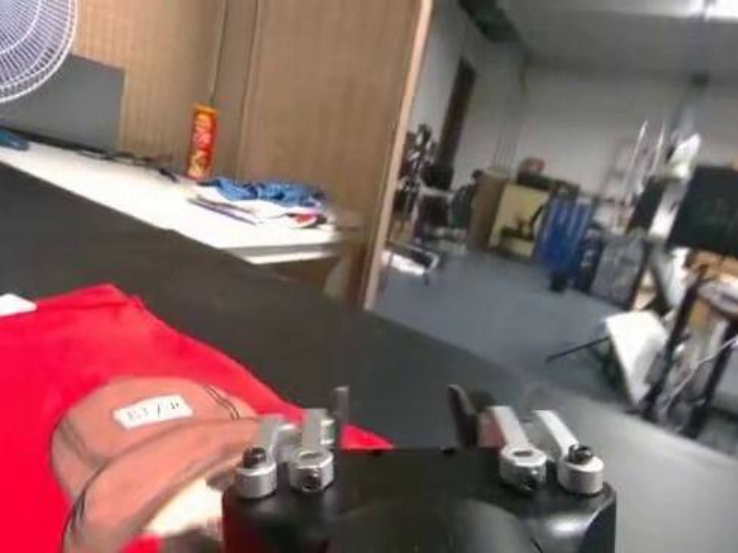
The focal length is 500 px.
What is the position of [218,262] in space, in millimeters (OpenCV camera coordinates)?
(-197, -19, 655)

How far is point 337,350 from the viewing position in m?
0.451

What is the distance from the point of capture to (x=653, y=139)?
6000 mm

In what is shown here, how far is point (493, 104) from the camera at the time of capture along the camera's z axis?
6.602m

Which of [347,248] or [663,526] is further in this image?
[347,248]

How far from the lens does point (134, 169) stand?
1.415 m

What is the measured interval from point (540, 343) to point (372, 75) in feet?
7.494

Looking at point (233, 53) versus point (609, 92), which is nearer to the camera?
point (233, 53)

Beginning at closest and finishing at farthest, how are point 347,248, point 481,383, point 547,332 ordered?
point 481,383 → point 347,248 → point 547,332

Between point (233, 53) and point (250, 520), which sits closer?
point (250, 520)

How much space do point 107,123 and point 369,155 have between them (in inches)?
28.49

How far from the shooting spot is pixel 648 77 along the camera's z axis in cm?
595.6

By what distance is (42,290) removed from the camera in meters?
0.457

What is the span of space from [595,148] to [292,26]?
19.064ft

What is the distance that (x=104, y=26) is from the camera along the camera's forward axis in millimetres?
1367

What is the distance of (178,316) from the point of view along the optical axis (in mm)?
463

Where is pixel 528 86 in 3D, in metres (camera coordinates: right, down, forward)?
(2.085, -2.483, 6.450)

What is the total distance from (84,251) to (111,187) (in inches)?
22.28

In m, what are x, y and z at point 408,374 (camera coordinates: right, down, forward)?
(0.034, 0.085, 0.428)

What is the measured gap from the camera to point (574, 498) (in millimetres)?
142

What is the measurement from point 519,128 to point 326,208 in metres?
6.079

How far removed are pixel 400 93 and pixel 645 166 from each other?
5799mm

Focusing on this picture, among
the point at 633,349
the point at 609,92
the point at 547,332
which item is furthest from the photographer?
the point at 609,92
